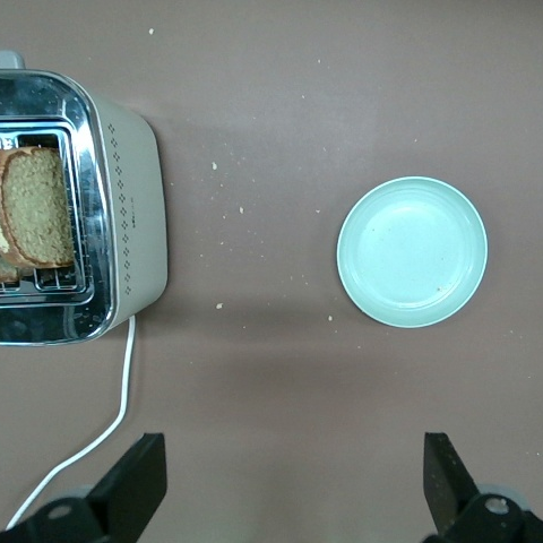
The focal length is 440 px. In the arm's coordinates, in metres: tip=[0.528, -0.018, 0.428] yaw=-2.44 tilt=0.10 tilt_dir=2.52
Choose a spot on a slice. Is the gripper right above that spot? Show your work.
Slice: at (24, 206)
Where the gripper would land: (308, 263)
Gap right in the picture ≈ -0.235 m
Gap up in the picture ≈ 0.086 m
Picture right, in the arm's axes = (cos(yaw), sin(yaw)) = (cos(-2.44), sin(-2.44)) = (-0.764, -0.645)
Picture up, in the arm's axes = (-sin(yaw), cos(yaw)) = (0.645, -0.764)
Move = gap right · picture right + gap up · picture up = -0.235 · (-0.764, -0.645) + 0.086 · (0.645, -0.764) = (0.235, 0.086) m
Goal = tip + move = (0.528, -0.018) + (0.235, 0.086) = (0.763, 0.068) m
Length of the move = √(0.235² + 0.086²) = 0.250 m
Lined up (within 0.02 m)? 0.250 ≥ 0.02, so no
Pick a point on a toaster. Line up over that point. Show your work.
Toaster: at (11, 106)
Where the gripper would land: (308, 263)
Gap right in the picture ≈ -0.248 m
Gap up in the picture ≈ 0.169 m
Picture right, in the arm's axes = (cos(yaw), sin(yaw)) = (cos(-2.44), sin(-2.44)) = (-0.764, -0.645)
Picture up, in the arm's axes = (-sin(yaw), cos(yaw)) = (0.645, -0.764)
Move = gap right · picture right + gap up · picture up = -0.248 · (-0.764, -0.645) + 0.169 · (0.645, -0.764) = (0.298, 0.031) m
Goal = tip + move = (0.528, -0.018) + (0.298, 0.031) = (0.826, 0.013) m
Length of the move = √(0.298² + 0.031²) = 0.300 m
Lined up already (within 0.02 m)? 0.300 ≥ 0.02, so no
